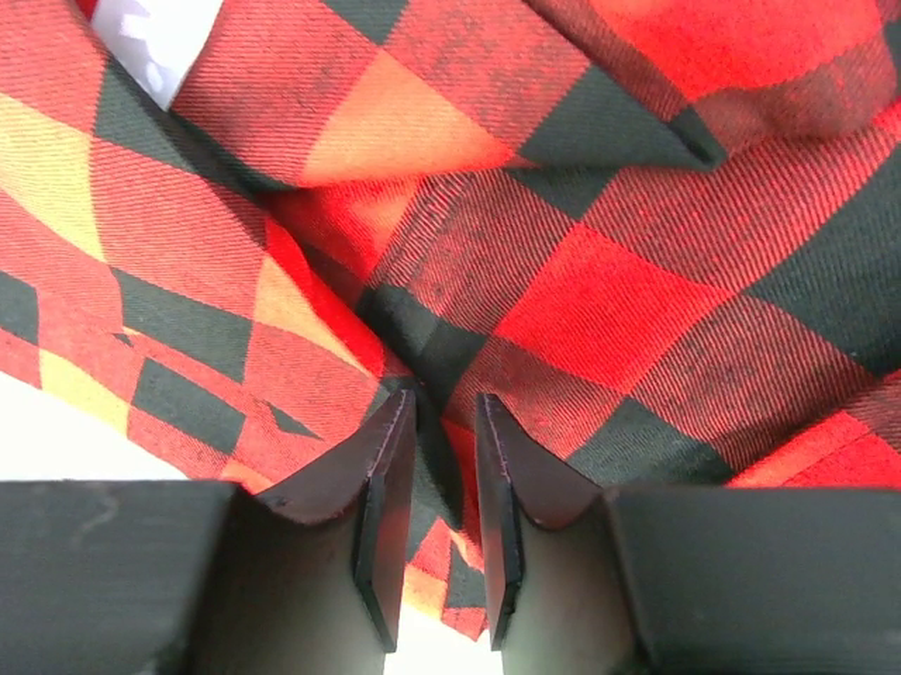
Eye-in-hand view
> Quick one: depth of the cloth at <608, 214>?
A: 8 in
B: 3 in
C: 5 in
C
> Looking at this frame, should the TCP go left to align with the cloth at <608, 214>?
A: No
B: Yes
A
